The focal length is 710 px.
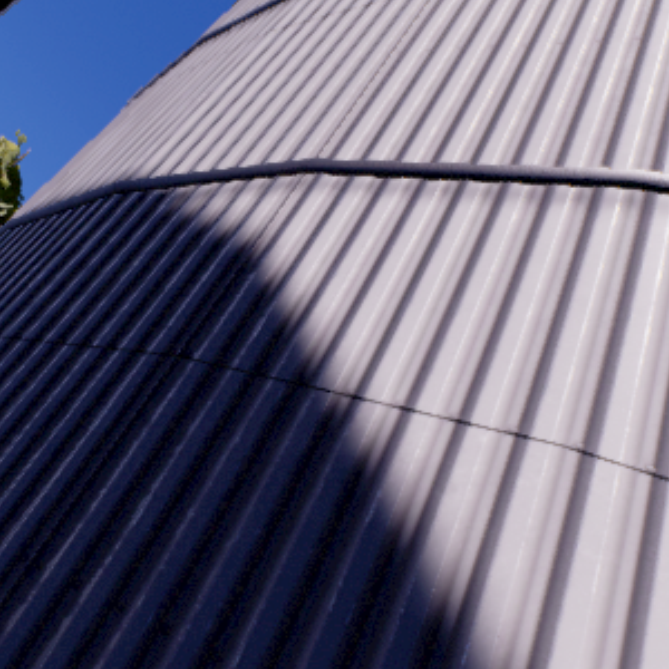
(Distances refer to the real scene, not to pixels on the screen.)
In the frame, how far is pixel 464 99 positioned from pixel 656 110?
0.89 m

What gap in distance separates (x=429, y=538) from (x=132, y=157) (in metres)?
3.76

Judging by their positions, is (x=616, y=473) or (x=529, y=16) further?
(x=529, y=16)

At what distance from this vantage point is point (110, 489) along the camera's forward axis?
2.51 m

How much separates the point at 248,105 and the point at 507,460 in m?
3.24

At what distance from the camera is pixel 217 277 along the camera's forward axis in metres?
3.25

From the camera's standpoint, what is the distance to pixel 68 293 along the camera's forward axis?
144 inches

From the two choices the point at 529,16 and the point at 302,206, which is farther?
the point at 529,16

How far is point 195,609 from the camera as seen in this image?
2154 millimetres

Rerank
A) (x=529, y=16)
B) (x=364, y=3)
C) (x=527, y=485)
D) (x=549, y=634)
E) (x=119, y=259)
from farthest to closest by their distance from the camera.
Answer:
(x=364, y=3), (x=529, y=16), (x=119, y=259), (x=527, y=485), (x=549, y=634)

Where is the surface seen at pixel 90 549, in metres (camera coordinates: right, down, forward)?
(-0.83, 0.72, 2.35)

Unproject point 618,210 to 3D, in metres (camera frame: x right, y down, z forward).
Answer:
(1.09, -0.50, 3.02)

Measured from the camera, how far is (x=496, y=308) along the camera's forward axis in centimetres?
277

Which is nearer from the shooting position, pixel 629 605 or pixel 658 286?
pixel 629 605

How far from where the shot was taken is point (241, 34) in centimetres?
631

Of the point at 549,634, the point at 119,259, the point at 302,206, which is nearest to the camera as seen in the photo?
the point at 549,634

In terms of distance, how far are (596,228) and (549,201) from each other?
0.82ft

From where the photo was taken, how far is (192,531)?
234cm

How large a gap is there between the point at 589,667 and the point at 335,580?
0.65m

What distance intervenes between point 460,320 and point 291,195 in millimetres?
1240

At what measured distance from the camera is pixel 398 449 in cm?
242

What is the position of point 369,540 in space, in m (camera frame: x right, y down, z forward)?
(0.08, 0.60, 2.22)

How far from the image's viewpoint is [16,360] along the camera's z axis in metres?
3.35
